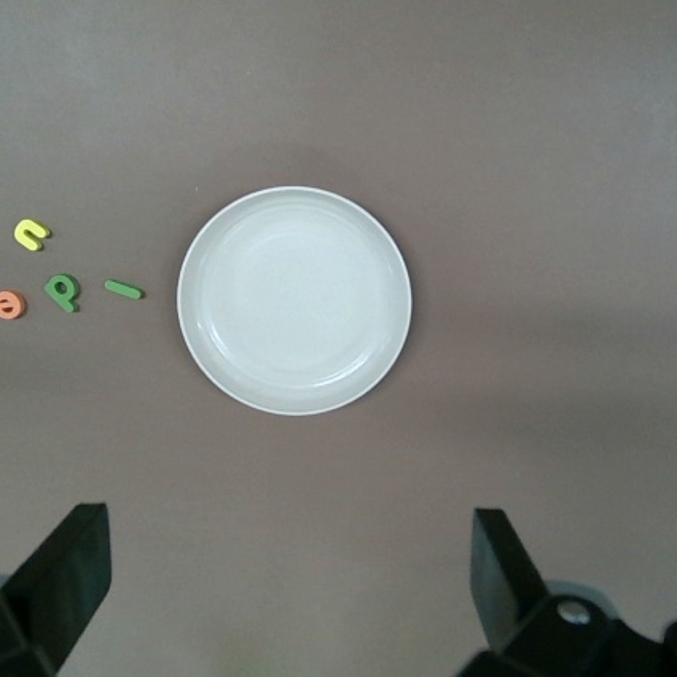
Q: How broad is the plate at <295, 285>? [cm] A rough figure will do. Number only.
A: 20
Q: What's the distance from my viewpoint to the plate at <295, 285>? [cm] A rough figure will do. Number only.
A: 54
